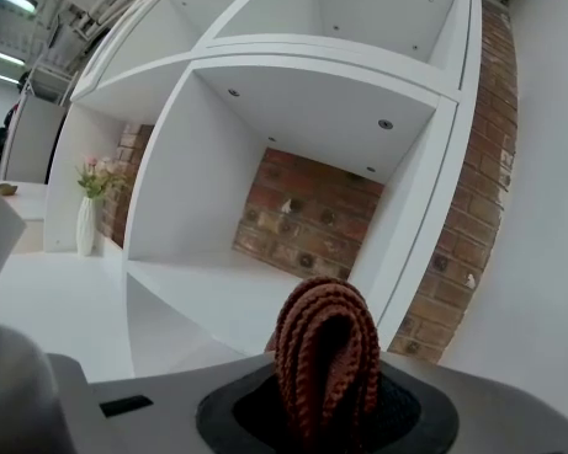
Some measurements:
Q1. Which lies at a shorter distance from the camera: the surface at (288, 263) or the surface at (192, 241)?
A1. The surface at (192, 241).

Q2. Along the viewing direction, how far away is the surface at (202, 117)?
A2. ~23.3 centimetres.

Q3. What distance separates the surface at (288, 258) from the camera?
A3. ~45.9 centimetres.

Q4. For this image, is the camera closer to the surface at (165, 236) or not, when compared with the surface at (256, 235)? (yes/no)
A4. Yes.

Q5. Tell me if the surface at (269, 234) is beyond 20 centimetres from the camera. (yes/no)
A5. Yes.

